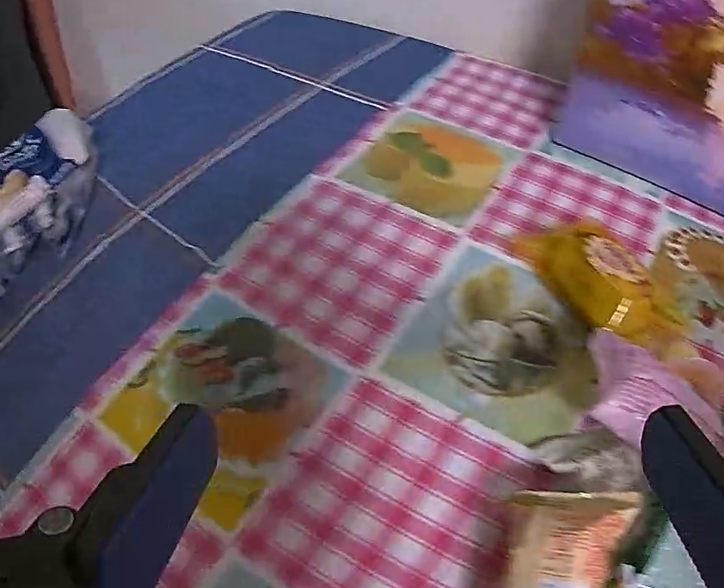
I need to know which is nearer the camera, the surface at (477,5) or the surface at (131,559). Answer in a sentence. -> It looks like the surface at (131,559) is nearer.
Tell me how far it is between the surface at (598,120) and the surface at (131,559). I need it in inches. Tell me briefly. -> Estimated: 17.5 inches.
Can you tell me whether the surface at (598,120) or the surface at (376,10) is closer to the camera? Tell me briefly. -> Going with the surface at (598,120).
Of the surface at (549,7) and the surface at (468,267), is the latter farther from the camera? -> No
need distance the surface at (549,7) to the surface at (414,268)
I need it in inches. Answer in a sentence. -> My estimate is 12.9 inches.
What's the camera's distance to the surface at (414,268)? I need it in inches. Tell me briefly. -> 13.9 inches from the camera.
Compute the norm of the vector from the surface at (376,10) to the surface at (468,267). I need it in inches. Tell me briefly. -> Best guess: 16.0 inches.
